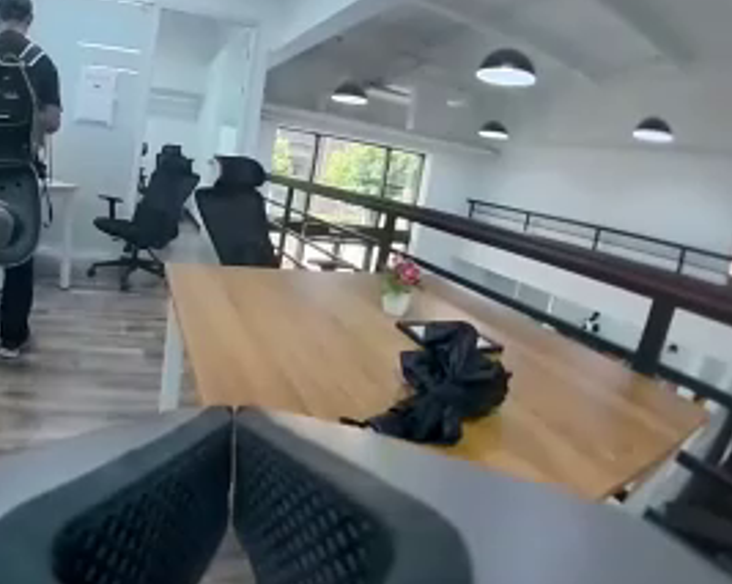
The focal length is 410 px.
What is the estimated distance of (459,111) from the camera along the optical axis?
634.5cm

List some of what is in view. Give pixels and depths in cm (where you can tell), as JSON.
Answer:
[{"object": "person", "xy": [6, 97]}, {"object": "umbrella", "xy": [448, 376], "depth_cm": 65.8}]

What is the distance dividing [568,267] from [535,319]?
19.4 centimetres

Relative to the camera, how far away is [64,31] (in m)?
2.255

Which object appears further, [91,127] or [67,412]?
[91,127]

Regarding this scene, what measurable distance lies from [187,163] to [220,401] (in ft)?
10.495

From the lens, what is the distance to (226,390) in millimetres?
601

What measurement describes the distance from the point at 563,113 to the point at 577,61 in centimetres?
98.0

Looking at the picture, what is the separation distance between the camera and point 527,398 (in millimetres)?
802

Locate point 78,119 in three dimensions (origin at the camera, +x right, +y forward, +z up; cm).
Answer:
(-226.0, 257.0, 135.1)

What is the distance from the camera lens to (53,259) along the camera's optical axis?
2.506m

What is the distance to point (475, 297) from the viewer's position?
55.96 inches

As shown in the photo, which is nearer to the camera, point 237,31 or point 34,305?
point 34,305

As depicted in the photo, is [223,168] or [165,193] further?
[165,193]

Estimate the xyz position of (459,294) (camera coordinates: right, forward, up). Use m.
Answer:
(0.302, 1.405, -0.012)

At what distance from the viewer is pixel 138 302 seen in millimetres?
2523

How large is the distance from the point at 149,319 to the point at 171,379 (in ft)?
4.526

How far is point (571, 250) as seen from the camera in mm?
1308
